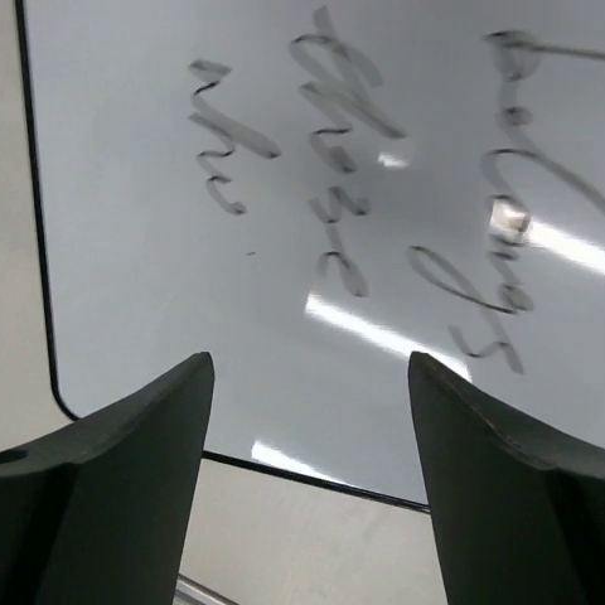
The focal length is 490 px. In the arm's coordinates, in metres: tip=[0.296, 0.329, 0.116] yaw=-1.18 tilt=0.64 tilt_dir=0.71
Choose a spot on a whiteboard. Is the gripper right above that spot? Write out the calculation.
Whiteboard: pixel (306, 192)
Where the gripper would land: (357, 287)
Gap right in the image ≈ -0.026 m
Gap up in the image ≈ 0.047 m
Image right, in the arm's axes = (cos(yaw), sin(yaw)) = (cos(-1.18), sin(-1.18)) = (0.381, -0.925)
Image up, in the arm's axes = (-sin(yaw), cos(yaw)) = (0.925, 0.381)
Move = gap right × image right + gap up × image up = -0.026 × (0.381, -0.925) + 0.047 × (0.925, 0.381) = (0.034, 0.042) m
Goal = tip + move = (0.296, 0.329) + (0.034, 0.042) = (0.330, 0.371) m
Length of the move = √(0.034² + 0.042²) = 0.054 m
Lined up (within 0.02 m)? 0.054 ≥ 0.02, so no
